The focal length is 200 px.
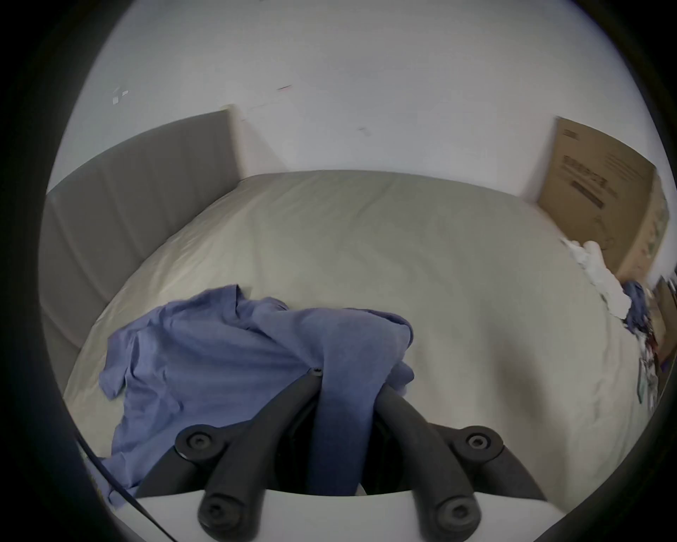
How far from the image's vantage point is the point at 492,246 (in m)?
0.382

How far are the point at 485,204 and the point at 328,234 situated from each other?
1.904 ft

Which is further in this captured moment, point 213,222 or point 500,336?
point 213,222

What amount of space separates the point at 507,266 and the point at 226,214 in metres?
0.759

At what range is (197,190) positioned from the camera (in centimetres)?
58.1

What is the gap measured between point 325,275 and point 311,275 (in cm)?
2.3

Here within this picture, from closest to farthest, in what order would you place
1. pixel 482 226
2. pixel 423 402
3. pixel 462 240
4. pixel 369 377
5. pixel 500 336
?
pixel 369 377, pixel 423 402, pixel 500 336, pixel 462 240, pixel 482 226

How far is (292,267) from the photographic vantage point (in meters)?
0.345

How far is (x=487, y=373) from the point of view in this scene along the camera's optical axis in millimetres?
189

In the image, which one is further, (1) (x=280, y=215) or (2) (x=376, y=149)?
(2) (x=376, y=149)

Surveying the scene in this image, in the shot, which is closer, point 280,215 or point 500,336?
point 500,336

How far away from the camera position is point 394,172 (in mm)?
766

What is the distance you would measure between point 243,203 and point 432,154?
0.755 m

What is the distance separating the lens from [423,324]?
25.3cm

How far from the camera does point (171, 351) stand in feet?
0.639

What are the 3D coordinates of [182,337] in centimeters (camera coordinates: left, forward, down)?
(20.9, 20.6, 8.8)

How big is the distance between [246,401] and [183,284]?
0.284 meters

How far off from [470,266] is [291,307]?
0.333 meters

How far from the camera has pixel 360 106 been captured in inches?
23.83

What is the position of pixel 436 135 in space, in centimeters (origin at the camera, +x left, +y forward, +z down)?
(-39.1, 61.9, -54.5)

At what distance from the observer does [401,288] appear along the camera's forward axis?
0.994 ft

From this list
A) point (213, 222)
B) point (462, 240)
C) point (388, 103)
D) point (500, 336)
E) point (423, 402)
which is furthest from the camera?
point (388, 103)

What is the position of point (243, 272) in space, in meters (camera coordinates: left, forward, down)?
(0.173, 0.339, 0.002)
